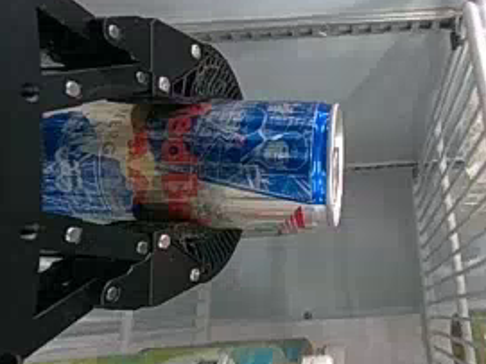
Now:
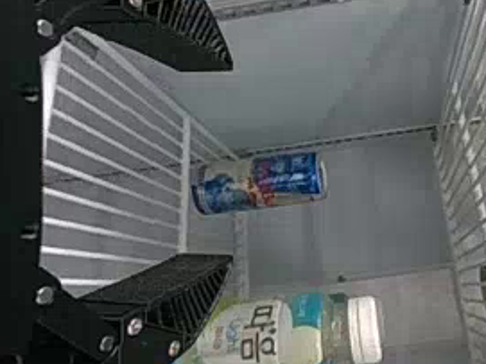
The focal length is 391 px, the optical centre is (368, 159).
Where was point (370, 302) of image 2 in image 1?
[326, 363]
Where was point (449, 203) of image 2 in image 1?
[424, 245]
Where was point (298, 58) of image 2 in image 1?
[277, 87]
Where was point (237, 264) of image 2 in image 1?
[197, 294]
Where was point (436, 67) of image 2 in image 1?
[421, 106]
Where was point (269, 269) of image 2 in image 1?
[232, 300]
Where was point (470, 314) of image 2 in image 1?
[438, 363]
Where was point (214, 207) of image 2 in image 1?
hidden
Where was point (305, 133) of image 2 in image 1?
hidden
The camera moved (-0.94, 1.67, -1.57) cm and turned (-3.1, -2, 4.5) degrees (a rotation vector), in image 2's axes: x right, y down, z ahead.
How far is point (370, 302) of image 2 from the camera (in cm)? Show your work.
Same point in image 1: (326, 363)
Lens distortion: small
With the camera's turn undone = (326, 363) rotated by (3.1, 2, -4.5) degrees = (356, 338)
Disparity in y = 338 − 302 = 36 px
Pixels from centre = 338 − 159 = 179 px
Depth = (focal length × move down − pixels from centre × move ahead) / disparity = (391 × 1.67 − 179 × (-1.57)) / 36 = (652.97 − (-281.03)) / 36 = 934 / 36 = 25.9 cm
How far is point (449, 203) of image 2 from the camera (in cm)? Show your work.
Same point in image 1: (424, 245)
Lens distortion: small
With the camera's turn undone = (424, 245) rotated by (3.1, 2, -4.5) degrees = (443, 218)
Disparity in y = 218 − 203 = 15 px
Pixels from centre = 218 − 159 = 59 px
Depth = (focal length × move down − pixels from centre × move ahead) / disparity = (391 × 1.67 − 59 × (-1.57)) / 15 = (652.97 − (-92.63)) / 15 = 745.6 / 15 = 49.7 cm
